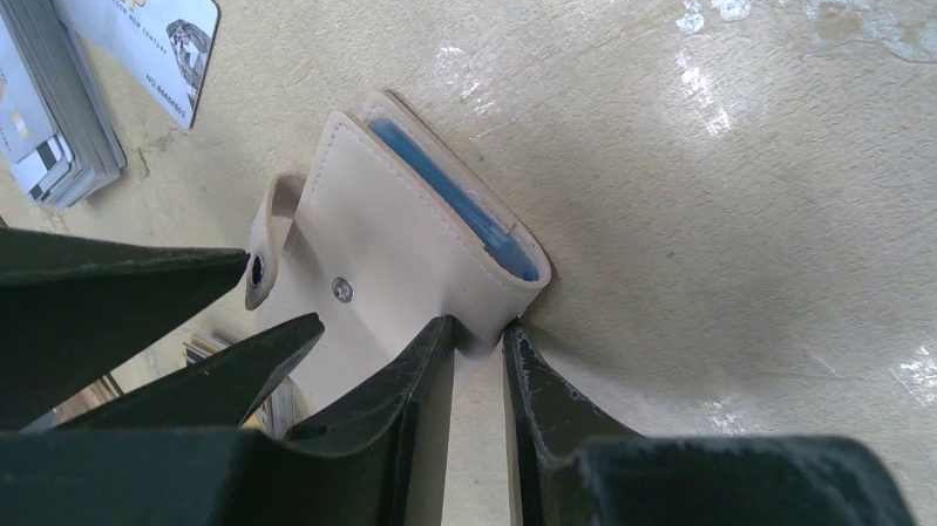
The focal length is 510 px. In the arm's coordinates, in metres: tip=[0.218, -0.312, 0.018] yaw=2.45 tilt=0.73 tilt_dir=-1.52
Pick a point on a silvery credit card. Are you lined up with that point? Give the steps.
Silvery credit card: at (136, 7)
Going straight down, the gripper lands at: (478, 331)
Error right in the image ≈ -0.156 m
Error up in the image ≈ 0.096 m
Image right, in the arm's axes = (cos(yaw), sin(yaw)) = (cos(2.45), sin(2.45)) = (-0.770, 0.638)
Image up, in the arm's axes = (-sin(yaw), cos(yaw)) = (-0.638, -0.770)
Move = error right × image right + error up × image up = -0.156 × (-0.770, 0.638) + 0.096 × (-0.638, -0.770) = (0.059, -0.173) m
New position = tip + move = (0.218, -0.312) + (0.059, -0.173) = (0.277, -0.485) m
Distance to move = √(0.059² + (-0.173)²) = 0.183 m
Lined up (within 0.02 m)? 0.183 ≥ 0.02, so no
